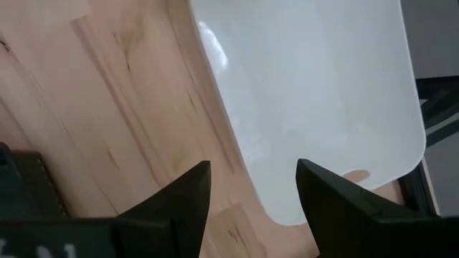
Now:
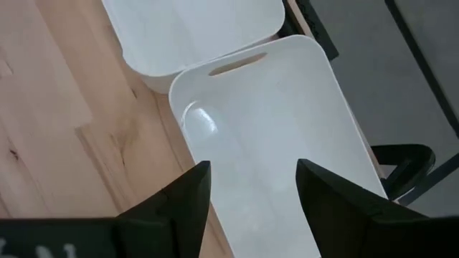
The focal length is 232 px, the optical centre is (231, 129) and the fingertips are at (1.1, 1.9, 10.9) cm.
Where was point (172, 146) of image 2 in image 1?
[183, 53]
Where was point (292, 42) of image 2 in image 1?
out of view
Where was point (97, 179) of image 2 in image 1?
[100, 83]
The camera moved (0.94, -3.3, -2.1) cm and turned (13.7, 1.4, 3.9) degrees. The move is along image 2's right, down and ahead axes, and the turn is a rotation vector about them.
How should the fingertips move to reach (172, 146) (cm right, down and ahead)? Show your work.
In image 1: (183, 53)
Lens distortion: small
Without the rotation = (183, 53) rotated by (-13.7, -1.4, -3.9) degrees = (176, 114)
Parallax in y = 114 - 146 = -32 px
Pixels from centre = 114 - 129 = -15 px
Depth = (focal length · move down - pixels from centre · move ahead) / parallax = (232 · (-3.3) - (-15) · (-2.1)) / (-32) = (-765.6 - 31.5) / (-32) = -797.1 / (-32) = 24.9 cm
Right of the camera = (x - centre x) · depth / focal length = (172 - 231) · 24.9 / 232 = -6.3 cm
Down from the camera = (y - centre y) · depth / focal length = (146 - 129) · 24.9 / 232 = 1.8 cm
Offset = (right, down, depth) - fingertips = (-6.3, 1.8, 24.9) - (1.1, 1.9, 10.9) = (-7.4, -0.1, 14.0) cm
Would closing now pinch that exact spot? no
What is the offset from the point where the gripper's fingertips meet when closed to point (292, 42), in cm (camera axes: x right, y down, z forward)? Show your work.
In image 1: out of view, so can't triangulate
Depth by eye ≈ 20.8 cm
Right of the camera = (x - centre x) · depth / focal length = (292 - 231) · 20.8 / 232 = 5.5 cm
Down from the camera = (y - centre y) · depth / focal length = (42 - 129) · 20.8 / 232 = -7.8 cm
Offset = (right, down, depth) - fingertips = (5.5, -7.8, 20.8) - (1.1, 1.9, 10.9) = (4.4, -9.7, 9.9) cm
Would closing now pinch that exact spot? no
